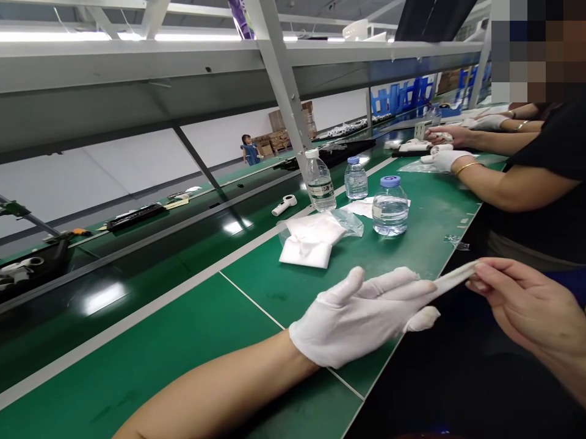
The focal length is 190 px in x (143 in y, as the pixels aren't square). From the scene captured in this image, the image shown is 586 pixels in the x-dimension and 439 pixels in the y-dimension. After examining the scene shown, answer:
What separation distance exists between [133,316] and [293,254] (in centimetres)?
35.8

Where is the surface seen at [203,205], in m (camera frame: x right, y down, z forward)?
(-0.524, -0.109, 1.096)

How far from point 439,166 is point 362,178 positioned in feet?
0.800

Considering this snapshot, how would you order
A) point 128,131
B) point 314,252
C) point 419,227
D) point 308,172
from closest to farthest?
point 314,252 → point 419,227 → point 308,172 → point 128,131

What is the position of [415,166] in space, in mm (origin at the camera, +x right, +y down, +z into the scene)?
(472, -272, 771)

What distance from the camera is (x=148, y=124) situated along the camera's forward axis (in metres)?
0.849

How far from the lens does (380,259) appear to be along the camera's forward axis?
379 mm

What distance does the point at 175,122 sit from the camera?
91.1 cm

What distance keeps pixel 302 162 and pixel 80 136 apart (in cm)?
87.2

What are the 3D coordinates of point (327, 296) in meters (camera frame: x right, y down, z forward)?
(0.035, 0.103, 0.196)

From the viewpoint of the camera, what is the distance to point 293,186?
3.664ft

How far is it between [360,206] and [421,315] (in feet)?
1.357

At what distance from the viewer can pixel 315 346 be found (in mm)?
186

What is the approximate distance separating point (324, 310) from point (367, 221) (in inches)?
13.90

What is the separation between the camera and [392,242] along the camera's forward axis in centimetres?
41.2

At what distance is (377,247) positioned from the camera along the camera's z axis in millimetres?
408

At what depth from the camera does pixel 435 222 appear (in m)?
0.437

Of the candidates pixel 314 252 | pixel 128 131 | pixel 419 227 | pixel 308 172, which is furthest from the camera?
pixel 128 131

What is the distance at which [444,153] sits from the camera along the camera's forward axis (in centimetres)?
59.1

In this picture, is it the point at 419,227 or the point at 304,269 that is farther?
the point at 419,227

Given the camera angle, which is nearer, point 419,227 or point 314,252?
point 314,252

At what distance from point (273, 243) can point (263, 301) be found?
189 mm
